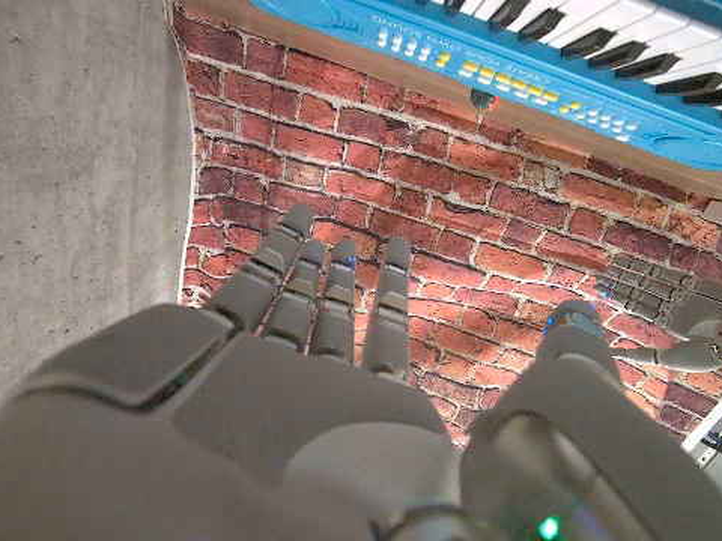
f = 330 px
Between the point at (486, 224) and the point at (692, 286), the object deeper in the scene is the point at (486, 224).
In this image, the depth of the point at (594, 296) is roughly 902 mm.
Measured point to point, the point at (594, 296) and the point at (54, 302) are 1199 mm apart.
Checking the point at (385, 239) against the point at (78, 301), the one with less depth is the point at (78, 301).
